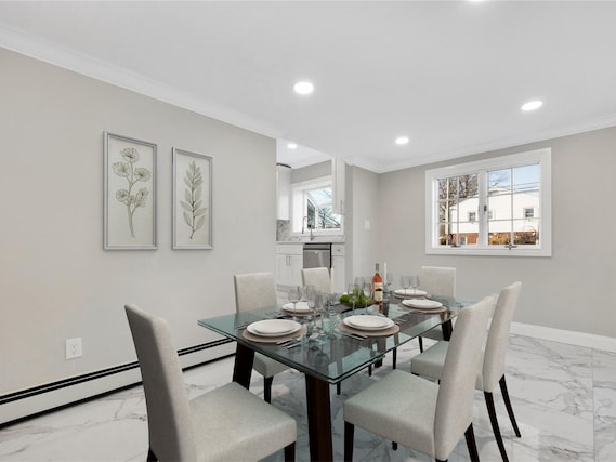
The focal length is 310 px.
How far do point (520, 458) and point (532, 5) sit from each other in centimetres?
230

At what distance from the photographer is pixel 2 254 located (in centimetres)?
186

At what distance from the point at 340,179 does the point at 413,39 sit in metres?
2.64

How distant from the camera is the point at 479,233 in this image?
151 inches

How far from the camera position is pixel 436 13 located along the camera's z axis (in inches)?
64.6

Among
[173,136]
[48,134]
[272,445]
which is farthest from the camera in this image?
[173,136]

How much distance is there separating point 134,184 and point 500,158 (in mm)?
3861

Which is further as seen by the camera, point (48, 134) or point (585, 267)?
point (585, 267)

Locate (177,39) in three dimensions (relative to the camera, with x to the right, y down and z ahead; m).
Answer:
(-0.80, -1.17, 1.92)

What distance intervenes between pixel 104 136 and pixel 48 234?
0.75 meters

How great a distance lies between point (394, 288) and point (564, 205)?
201cm

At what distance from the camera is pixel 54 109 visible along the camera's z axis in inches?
80.7

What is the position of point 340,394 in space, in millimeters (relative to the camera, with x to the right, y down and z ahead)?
(230, 1139, 2146)

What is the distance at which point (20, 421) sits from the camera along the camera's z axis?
6.20 ft

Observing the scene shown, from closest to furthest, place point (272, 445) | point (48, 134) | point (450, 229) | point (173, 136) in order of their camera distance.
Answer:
1. point (272, 445)
2. point (48, 134)
3. point (173, 136)
4. point (450, 229)

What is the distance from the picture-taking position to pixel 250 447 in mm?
1072

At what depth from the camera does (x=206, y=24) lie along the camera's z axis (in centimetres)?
178

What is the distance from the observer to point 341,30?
1.80m

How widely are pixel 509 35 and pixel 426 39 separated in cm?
48

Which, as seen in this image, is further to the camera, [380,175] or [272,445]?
[380,175]

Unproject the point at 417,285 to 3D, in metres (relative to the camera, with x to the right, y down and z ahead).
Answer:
(0.81, 0.40, 2.24)

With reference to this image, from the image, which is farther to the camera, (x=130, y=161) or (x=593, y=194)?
(x=593, y=194)

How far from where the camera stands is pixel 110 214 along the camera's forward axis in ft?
7.38
